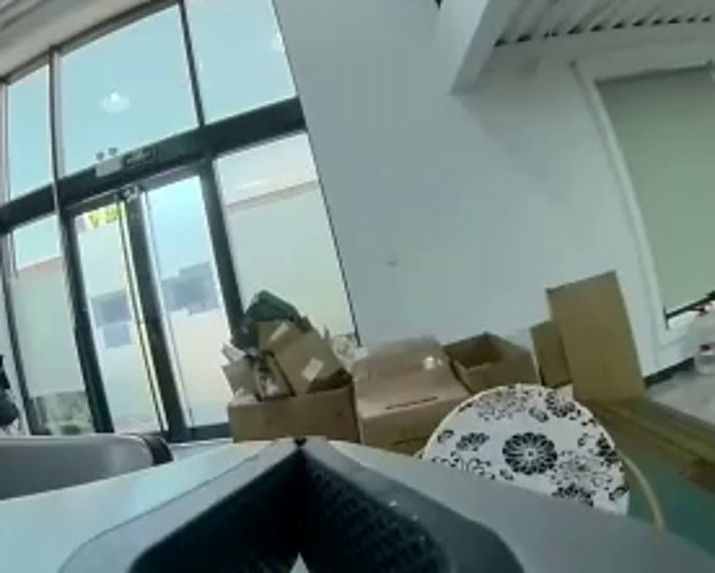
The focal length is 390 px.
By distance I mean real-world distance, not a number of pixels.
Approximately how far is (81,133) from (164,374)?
8.041 ft

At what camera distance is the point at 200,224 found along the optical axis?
307.9 centimetres

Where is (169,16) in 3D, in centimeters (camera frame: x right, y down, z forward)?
(-176.7, -261.9, 300.5)

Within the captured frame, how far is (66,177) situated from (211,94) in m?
1.643

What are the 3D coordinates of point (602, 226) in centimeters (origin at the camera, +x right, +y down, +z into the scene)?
(187.8, -42.0, 279.0)

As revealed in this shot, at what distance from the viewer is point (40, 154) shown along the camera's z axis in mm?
3030

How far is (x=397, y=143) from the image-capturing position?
2800 mm

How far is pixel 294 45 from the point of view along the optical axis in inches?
110.04

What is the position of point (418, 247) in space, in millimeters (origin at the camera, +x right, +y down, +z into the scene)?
(440, -274, 2811)

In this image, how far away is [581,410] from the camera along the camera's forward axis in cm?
67.4

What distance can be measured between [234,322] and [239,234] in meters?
0.723

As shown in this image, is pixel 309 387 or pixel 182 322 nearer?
pixel 309 387

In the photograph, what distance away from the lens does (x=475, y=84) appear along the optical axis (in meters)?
2.789

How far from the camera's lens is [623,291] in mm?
2777

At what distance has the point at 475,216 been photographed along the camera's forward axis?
2.797 meters

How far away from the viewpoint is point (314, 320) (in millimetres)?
3044

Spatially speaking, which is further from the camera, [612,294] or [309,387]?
[612,294]

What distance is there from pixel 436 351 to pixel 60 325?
3.303m

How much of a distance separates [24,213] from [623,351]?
5393 millimetres

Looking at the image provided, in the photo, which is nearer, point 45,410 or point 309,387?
point 309,387

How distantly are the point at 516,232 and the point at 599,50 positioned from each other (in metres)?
1.748
